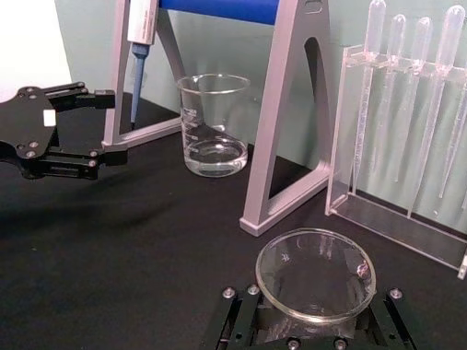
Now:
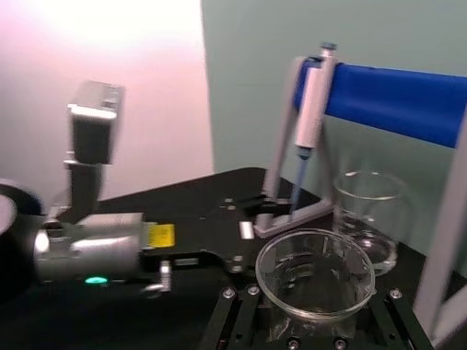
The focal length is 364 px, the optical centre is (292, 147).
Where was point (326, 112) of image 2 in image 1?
[160, 4]
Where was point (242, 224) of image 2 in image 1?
[46, 112]
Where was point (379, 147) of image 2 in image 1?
[232, 52]
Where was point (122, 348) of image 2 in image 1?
out of view
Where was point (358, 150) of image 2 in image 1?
[213, 58]
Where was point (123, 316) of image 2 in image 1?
out of view
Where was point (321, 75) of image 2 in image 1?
out of view
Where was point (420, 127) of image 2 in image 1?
[246, 8]
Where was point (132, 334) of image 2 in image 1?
out of view
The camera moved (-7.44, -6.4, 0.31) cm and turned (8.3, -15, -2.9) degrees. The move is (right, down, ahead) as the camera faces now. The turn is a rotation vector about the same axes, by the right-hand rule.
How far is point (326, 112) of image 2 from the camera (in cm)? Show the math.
Same point in image 1: (160, 4)
Lens distortion: small
Without the rotation = (160, 4) rotated by (-8.3, 15, 2.9) degrees = (269, 64)
Disparity in x = 269 - 326 = -57 px
Pixels from centre = 269 - 292 = -23 px
Depth = (focal length * move right - pixels from centre * move ahead) / disparity = (364 * (-7.44) - (-23) * 0.31) / (-57) = (-2708.16 - (-7.13)) / (-57) = -2701.03 / (-57) = 47.4 cm
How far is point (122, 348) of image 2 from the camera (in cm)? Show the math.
Same point in image 1: out of view, so can't triangulate
Estimated depth ≈ 37.0 cm
